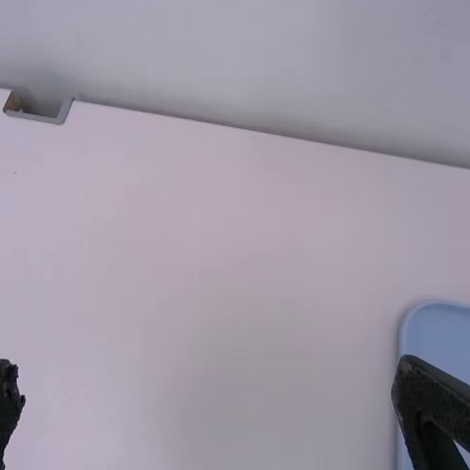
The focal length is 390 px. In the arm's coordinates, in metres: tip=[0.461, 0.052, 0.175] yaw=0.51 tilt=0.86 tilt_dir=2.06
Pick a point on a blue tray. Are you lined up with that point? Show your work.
Blue tray: at (467, 337)
Spot straight below the gripper: (200, 395)
Offset right in the image ≈ 0.212 m
Offset up in the image ≈ 0.041 m
Image right, in the arm's axes = (cos(yaw), sin(yaw)) = (cos(0.51), sin(0.51)) = (0.873, 0.488)
Image up, in the arm's axes = (-sin(yaw), cos(yaw)) = (-0.488, 0.873)
Move = offset right × image right + offset up × image up = 0.212 × (0.873, 0.488) + 0.041 × (-0.488, 0.873) = (0.165, 0.139) m
New position = tip + move = (0.461, 0.052) + (0.165, 0.139) = (0.626, 0.191) m
Length of the move = √(0.165² + 0.139²) = 0.216 m
Lined up (within 0.02 m)? 0.216 ≥ 0.02, so no
